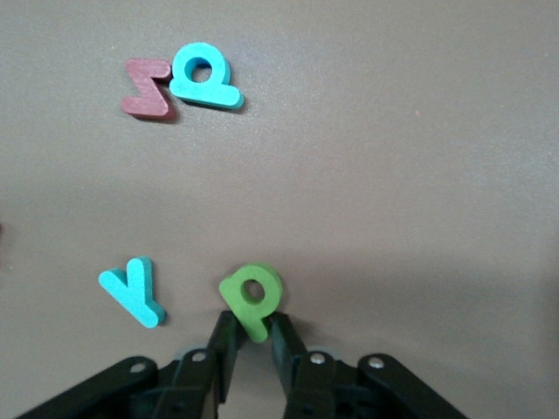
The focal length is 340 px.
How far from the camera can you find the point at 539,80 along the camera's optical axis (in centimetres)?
13.9

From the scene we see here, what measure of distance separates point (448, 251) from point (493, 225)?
0.022 m

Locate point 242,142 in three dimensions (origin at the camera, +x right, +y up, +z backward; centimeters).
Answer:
(-1.8, 3.1, -15.3)

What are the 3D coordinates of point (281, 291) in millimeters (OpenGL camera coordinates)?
(0, -36, -150)

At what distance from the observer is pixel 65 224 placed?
16.4cm

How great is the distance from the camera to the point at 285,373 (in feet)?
0.383

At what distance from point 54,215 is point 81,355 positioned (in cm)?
7.1

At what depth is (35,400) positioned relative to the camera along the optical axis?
0.172 metres

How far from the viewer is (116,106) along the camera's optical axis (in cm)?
15.8

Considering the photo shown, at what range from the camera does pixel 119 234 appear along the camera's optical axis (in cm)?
16.1

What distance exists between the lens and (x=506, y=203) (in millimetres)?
143

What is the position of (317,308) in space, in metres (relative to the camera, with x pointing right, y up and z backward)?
(0.016, -0.045, -0.154)

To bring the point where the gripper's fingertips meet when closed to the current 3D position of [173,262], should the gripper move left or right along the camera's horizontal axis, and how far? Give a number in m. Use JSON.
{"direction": "left", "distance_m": 0.040}

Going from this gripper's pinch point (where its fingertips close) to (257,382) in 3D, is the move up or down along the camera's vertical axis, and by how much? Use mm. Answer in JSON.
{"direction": "down", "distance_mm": 22}

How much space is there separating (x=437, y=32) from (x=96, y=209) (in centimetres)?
17.3

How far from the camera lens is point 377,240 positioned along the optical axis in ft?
0.491

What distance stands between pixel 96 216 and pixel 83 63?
7.3 cm

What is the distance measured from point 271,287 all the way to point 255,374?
4.6 cm

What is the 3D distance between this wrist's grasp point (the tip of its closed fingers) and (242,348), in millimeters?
11

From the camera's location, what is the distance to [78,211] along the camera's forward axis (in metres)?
0.163

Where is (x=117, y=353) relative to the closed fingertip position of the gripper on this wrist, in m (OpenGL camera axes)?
(-0.070, -0.011, -0.002)

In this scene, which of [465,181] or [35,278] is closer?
[465,181]

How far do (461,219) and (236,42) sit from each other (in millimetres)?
126

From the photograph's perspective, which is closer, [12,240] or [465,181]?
[465,181]
